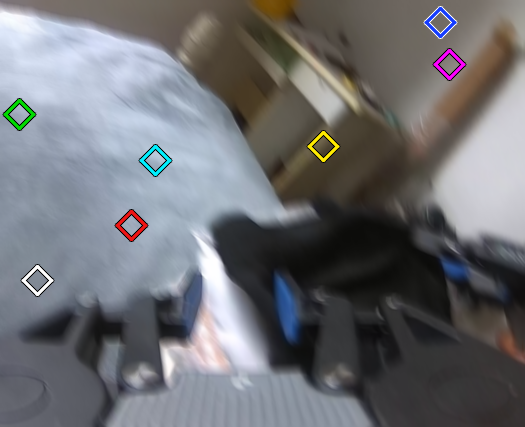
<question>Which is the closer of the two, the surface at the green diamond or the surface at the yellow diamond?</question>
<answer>the surface at the green diamond</answer>
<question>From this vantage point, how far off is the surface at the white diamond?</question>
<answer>approximately 243 millimeters</answer>
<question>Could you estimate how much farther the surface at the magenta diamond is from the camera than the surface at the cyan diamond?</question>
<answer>approximately 729 millimeters</answer>
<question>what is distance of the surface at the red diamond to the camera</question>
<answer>approximately 354 millimeters</answer>
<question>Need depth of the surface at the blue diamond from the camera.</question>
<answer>approximately 1187 millimeters</answer>
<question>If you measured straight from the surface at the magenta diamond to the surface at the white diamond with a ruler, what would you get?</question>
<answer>approximately 1554 millimeters</answer>
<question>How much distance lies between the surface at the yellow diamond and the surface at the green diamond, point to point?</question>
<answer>approximately 1010 millimeters</answer>
